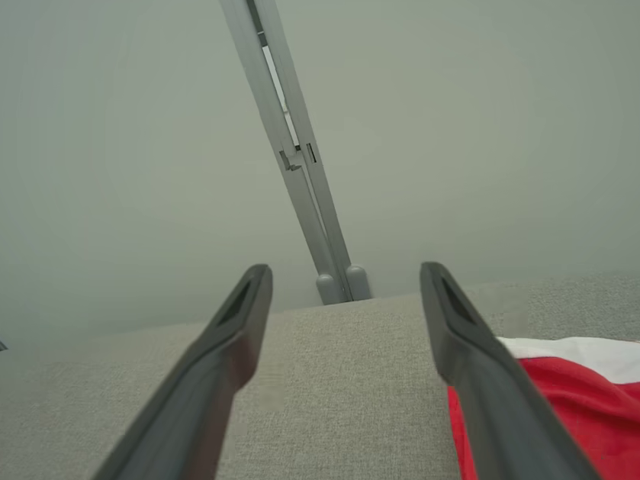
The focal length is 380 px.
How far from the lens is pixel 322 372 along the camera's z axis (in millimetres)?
341

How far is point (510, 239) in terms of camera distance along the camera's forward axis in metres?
0.620

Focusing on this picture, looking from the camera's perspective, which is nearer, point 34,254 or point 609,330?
point 609,330

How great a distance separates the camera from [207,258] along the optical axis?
2.426ft

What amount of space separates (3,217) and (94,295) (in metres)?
0.231

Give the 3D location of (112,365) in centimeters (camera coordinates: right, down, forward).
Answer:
(-24.6, 15.0, 44.7)

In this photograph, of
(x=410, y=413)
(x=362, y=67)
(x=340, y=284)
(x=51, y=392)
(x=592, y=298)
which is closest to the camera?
(x=410, y=413)

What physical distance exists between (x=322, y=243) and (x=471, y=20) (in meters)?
0.413

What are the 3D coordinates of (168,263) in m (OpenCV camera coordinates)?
(-0.300, 0.047, 0.755)

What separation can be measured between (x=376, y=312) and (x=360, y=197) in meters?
0.271

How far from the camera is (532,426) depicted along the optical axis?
6.0 centimetres

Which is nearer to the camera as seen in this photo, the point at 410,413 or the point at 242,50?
the point at 410,413

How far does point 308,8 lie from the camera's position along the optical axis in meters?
0.505

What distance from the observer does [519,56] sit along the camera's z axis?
0.476 m

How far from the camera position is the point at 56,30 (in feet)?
1.863

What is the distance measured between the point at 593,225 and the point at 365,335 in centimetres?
45.1

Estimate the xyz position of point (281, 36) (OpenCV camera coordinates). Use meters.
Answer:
(-0.053, -0.289, 0.531)

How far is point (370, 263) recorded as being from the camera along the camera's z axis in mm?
699

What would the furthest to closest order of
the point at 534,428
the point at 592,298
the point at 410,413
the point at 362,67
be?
the point at 362,67 → the point at 592,298 → the point at 410,413 → the point at 534,428

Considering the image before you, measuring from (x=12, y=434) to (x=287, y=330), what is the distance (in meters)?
0.300

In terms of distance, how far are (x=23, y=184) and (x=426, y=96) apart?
2.410 ft

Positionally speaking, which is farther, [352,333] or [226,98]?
[226,98]

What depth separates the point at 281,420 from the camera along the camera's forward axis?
30.4cm
